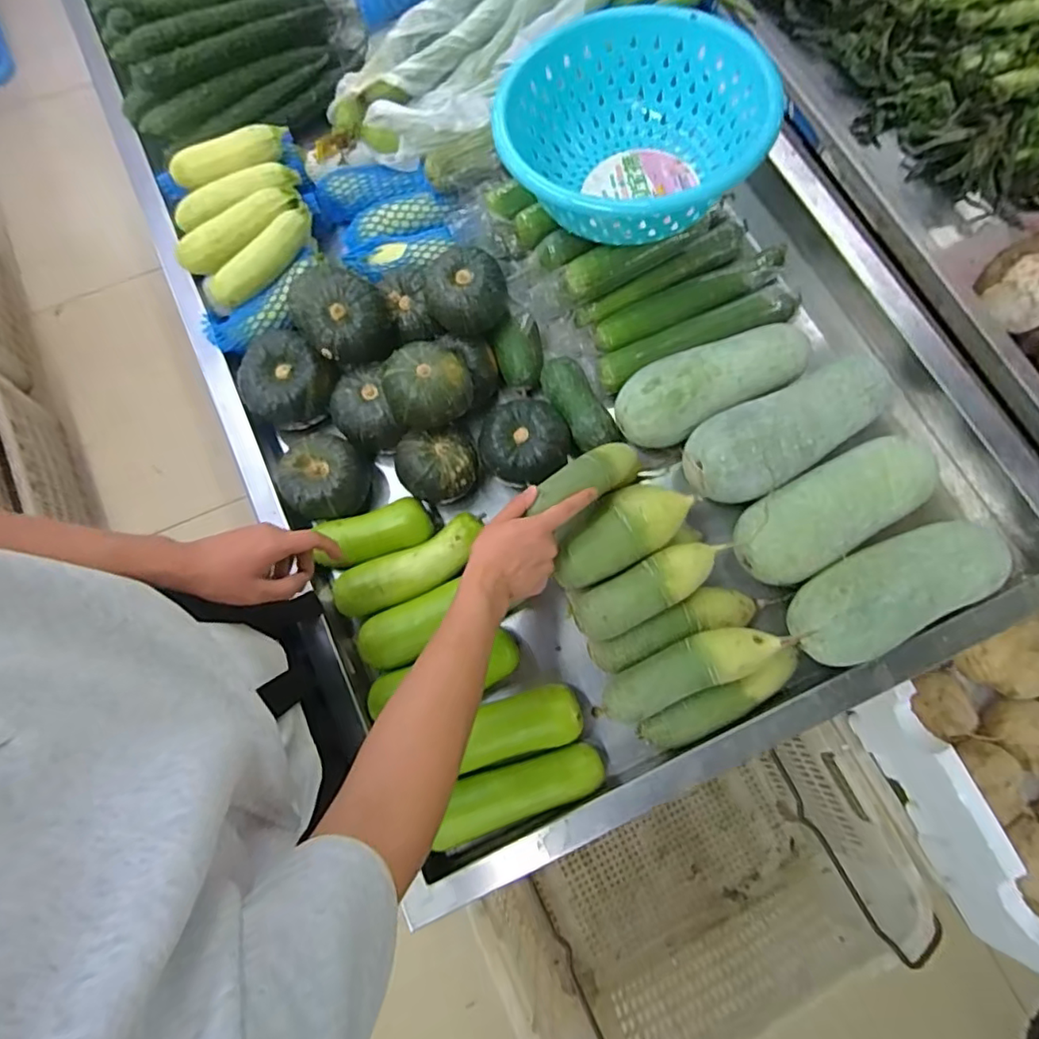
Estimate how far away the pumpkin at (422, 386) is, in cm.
71.3
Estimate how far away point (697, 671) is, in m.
0.62
